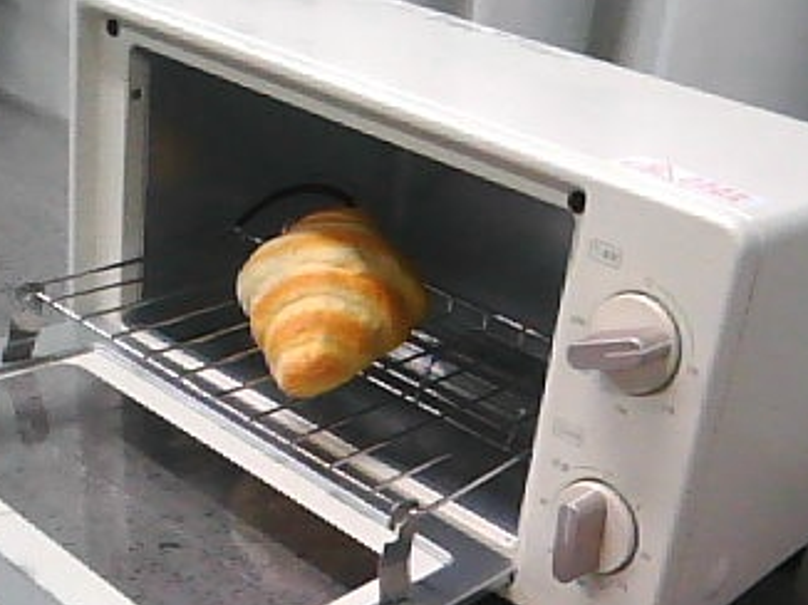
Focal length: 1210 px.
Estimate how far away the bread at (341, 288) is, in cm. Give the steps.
Actual span ≈ 7.4 cm
Endpoints: (258, 342), (396, 253)
Apparent span = sqrt((396 - 258)^2 + (342 - 253)^2) = 164 px
Depth = focal length * actual span / apparent span = 1210 * 7.4 / 164 = 54.6 cm
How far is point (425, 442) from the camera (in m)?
0.593
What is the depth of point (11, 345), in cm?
57.6
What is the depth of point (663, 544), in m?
0.442
